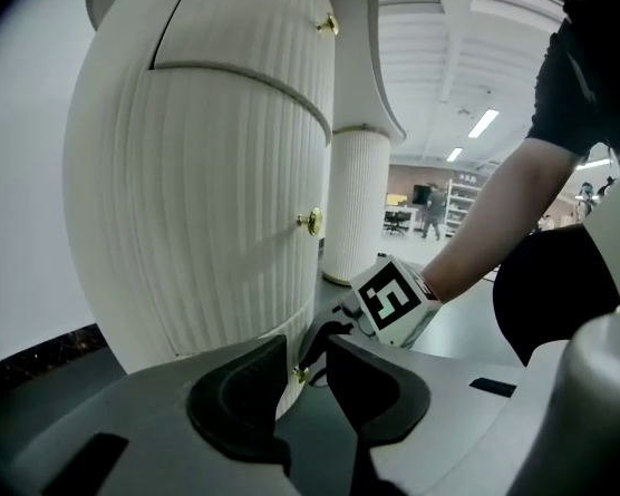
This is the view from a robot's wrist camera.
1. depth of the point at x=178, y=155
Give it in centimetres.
8.3 cm.
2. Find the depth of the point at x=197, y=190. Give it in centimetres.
9.5 cm.
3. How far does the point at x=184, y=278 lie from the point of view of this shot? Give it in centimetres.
10.4 cm.
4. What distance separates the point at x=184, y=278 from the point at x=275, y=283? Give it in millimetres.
83 mm.
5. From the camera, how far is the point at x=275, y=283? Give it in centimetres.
16.1 cm.
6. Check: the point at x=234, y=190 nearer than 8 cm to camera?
No.
